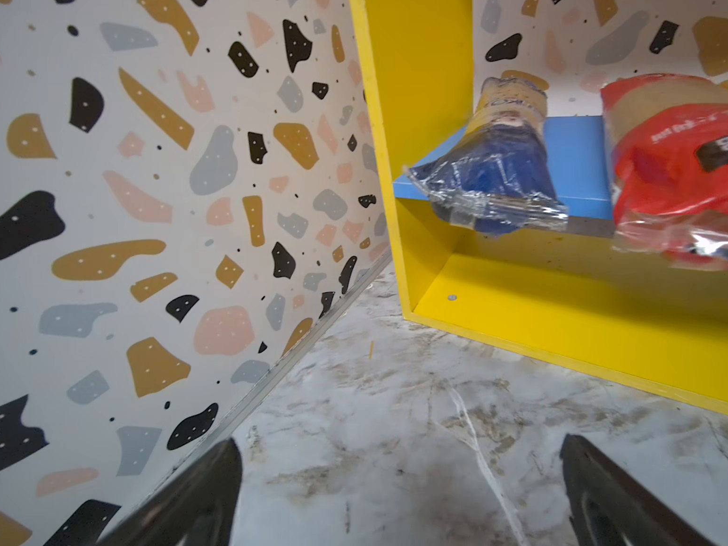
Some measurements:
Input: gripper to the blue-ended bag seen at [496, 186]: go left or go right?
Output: right
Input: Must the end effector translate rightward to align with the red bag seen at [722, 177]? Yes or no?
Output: yes
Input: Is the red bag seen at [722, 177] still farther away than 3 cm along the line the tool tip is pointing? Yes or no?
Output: yes
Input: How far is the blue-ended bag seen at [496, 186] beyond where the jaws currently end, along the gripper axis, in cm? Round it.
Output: 10 cm
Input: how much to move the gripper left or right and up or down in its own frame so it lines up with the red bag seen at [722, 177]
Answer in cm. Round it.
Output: 12 cm right and 7 cm up
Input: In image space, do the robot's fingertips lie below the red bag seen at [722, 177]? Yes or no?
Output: yes
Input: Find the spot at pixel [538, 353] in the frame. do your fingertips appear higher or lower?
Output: lower
